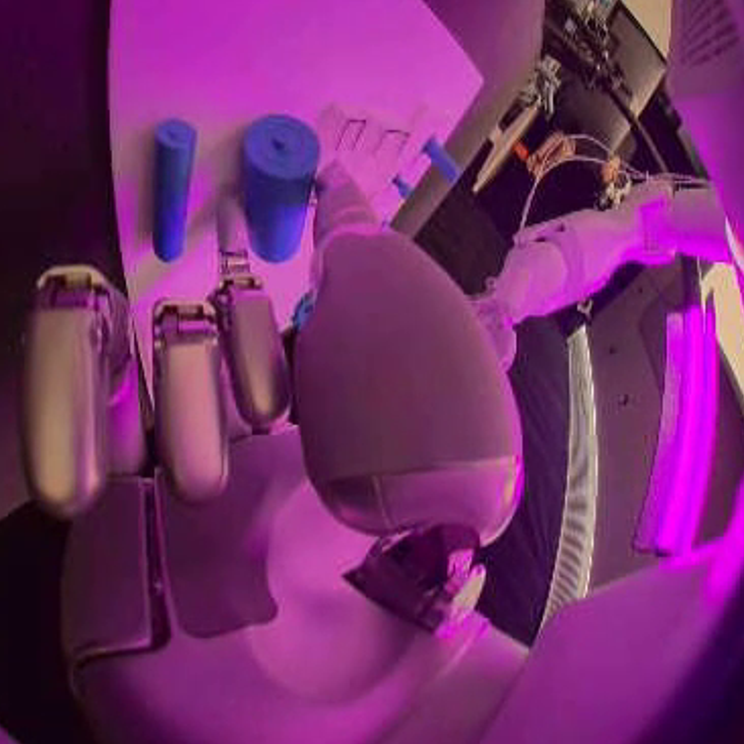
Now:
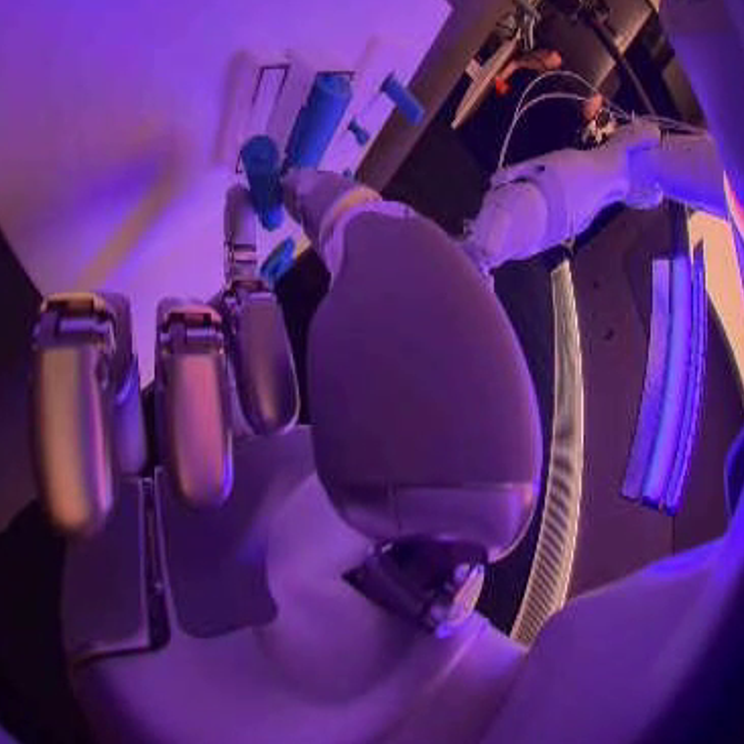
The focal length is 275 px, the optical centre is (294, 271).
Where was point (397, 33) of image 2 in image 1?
[440, 100]
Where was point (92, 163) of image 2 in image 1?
[201, 168]
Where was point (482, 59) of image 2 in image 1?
[505, 126]
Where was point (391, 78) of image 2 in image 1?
[432, 139]
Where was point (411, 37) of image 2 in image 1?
[450, 104]
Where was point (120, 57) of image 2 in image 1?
[247, 84]
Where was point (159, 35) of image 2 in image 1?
[277, 74]
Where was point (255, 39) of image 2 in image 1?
[339, 94]
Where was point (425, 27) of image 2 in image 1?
[462, 95]
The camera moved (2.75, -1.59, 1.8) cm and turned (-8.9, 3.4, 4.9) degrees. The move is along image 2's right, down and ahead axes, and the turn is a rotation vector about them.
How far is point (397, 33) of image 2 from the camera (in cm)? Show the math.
In image 1: (440, 100)
Lens distortion: too large to triangulate
Depth by eye ≈ 19.0 cm
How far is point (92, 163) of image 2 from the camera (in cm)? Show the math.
In image 1: (201, 168)
Lens distortion: too large to triangulate
Depth by eye ≈ 8.7 cm
